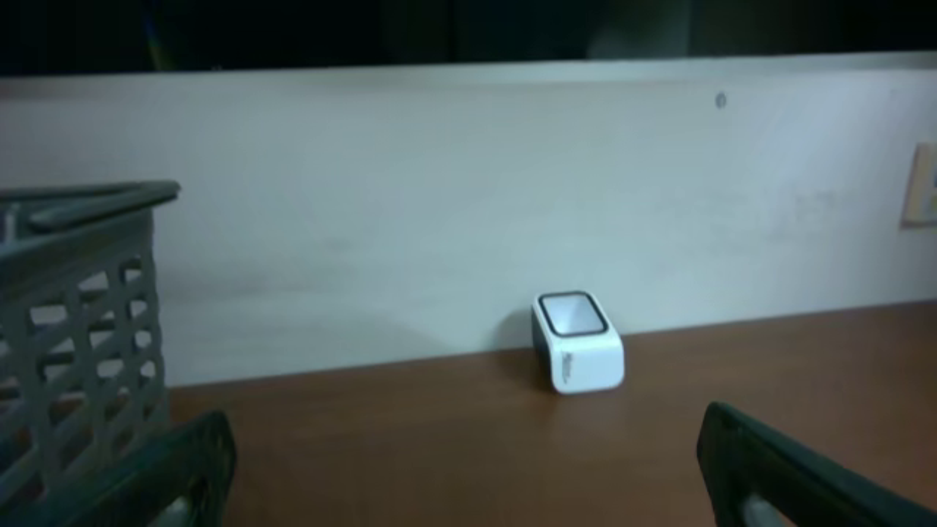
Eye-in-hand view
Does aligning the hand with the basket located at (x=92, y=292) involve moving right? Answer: No.
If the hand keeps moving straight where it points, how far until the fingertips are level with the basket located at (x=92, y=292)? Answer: 14.5 centimetres more.
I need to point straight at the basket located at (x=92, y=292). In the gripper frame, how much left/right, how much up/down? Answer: Move 19.9 centimetres left and 5.0 centimetres down.
